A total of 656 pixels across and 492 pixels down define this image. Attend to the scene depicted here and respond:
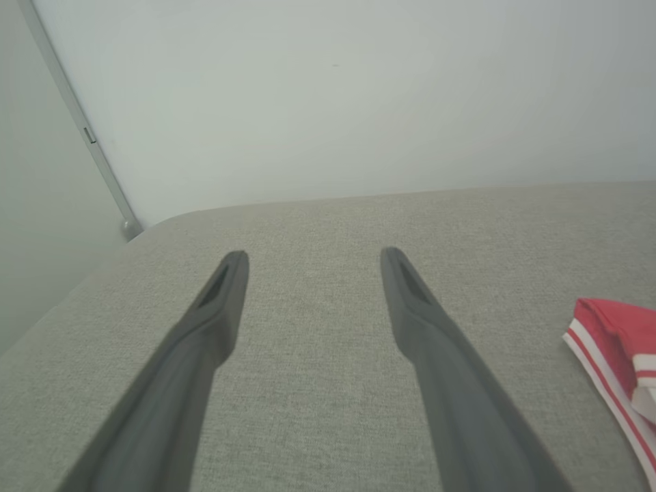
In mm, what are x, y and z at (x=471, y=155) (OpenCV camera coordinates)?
(267, -168, 609)

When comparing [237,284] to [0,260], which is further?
[0,260]

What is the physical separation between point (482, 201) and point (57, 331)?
0.485 meters

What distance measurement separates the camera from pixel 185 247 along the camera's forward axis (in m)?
0.422

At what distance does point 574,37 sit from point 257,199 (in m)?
0.638

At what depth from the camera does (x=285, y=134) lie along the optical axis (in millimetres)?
655

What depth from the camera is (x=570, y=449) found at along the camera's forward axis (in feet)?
0.555

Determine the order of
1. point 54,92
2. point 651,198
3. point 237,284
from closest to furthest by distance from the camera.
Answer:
point 237,284, point 651,198, point 54,92

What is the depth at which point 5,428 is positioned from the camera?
238 mm

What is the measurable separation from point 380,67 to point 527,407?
21.31 inches

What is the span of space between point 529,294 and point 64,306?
463mm

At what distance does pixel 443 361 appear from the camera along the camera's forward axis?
0.068 metres

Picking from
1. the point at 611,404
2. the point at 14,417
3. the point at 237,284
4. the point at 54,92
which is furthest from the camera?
the point at 54,92

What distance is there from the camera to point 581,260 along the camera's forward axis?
278mm

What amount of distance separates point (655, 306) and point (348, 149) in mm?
517

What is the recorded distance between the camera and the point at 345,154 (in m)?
0.653

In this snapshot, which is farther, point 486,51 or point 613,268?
point 486,51

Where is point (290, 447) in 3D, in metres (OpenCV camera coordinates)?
(-0.021, 0.116, 0.194)

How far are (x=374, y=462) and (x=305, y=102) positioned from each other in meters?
0.582

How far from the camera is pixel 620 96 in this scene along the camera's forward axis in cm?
51.0

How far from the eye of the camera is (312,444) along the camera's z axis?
194 mm

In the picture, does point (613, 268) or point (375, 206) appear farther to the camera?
point (375, 206)

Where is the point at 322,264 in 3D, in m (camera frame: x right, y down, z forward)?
(-0.005, 0.018, 0.331)
